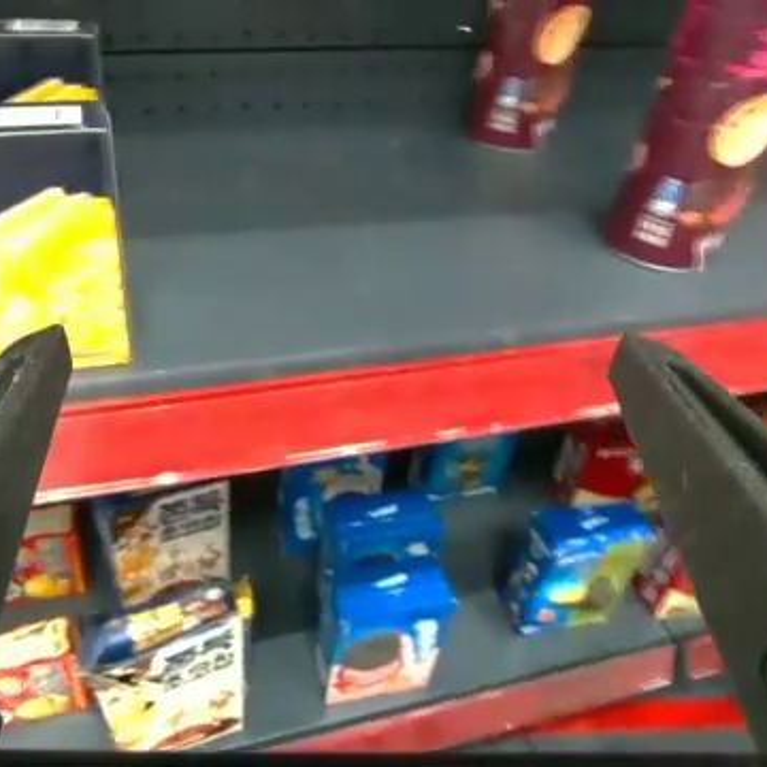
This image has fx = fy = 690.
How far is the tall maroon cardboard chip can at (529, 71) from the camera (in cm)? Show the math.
Actual size ~ 6.7 cm
Edge pixels: (478, 61), (570, 79)
Apparent size = sqrt((570 - 478)**2 + (79 - 61)**2) = 94 px
Distance from the camera = focal length * actual size / apparent size = 690 * 6.7 / 94 = 49.2 cm
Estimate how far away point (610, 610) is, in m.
0.689
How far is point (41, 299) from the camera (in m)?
0.280
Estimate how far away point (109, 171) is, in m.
0.257
